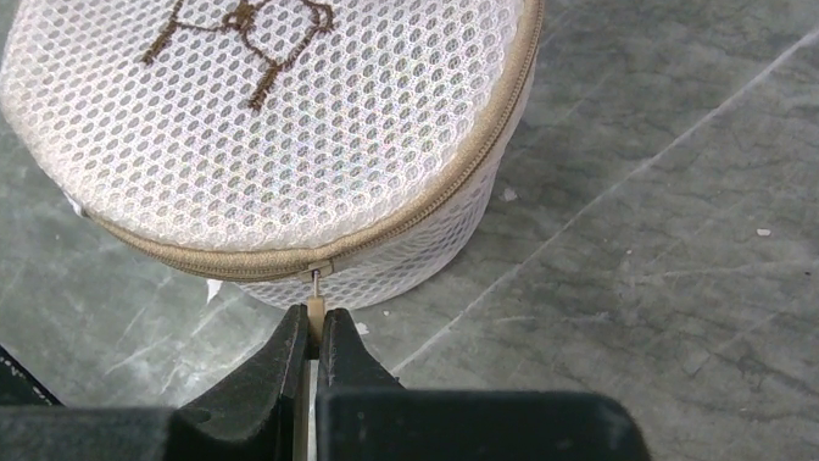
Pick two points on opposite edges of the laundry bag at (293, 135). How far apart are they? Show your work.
Actual span ≈ 14.2 cm
Edge pixels: (18, 135), (510, 135)
Span in pixels = 510 - 18 = 492 px
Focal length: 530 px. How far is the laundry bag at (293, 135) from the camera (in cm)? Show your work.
Depth = focal length · actual span / span in pixels = 530 · 14.2 / 492 = 15.3 cm
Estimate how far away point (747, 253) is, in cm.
20.7
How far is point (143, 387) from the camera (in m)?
0.298
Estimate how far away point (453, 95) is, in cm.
14.4
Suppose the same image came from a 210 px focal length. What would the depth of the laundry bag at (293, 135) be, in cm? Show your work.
Depth = focal length · actual span / span in pixels = 210 · 14.2 / 492 = 6.1 cm
